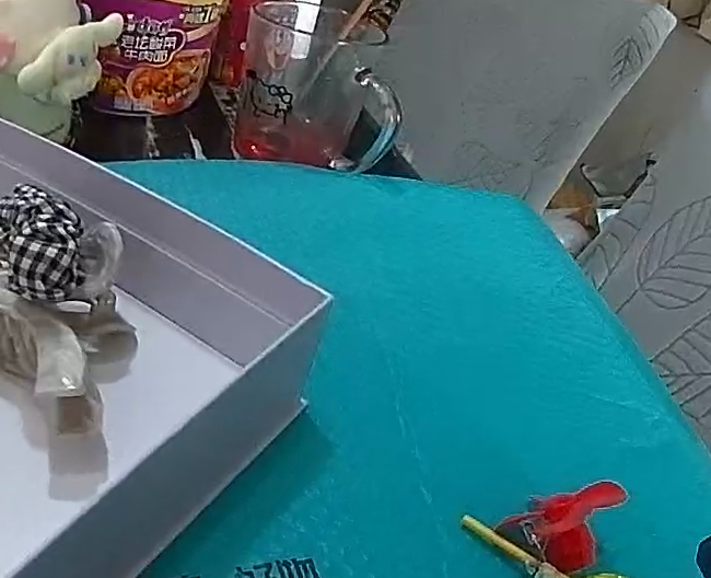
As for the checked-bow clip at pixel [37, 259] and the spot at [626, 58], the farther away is the spot at [626, 58].
